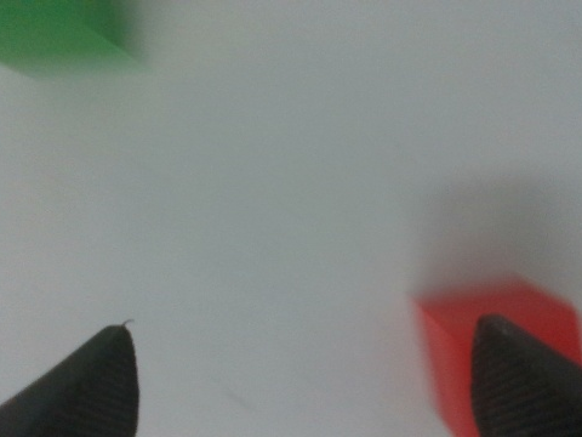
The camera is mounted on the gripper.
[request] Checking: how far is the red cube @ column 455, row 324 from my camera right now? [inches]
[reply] 8.6 inches.
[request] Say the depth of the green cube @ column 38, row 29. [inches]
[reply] 8.3 inches.
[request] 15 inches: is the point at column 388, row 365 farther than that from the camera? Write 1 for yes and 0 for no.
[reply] 0
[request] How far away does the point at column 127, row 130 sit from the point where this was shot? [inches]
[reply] 9.5 inches.
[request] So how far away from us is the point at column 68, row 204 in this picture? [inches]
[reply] 9.7 inches.
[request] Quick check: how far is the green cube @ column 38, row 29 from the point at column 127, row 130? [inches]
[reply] 2.0 inches.
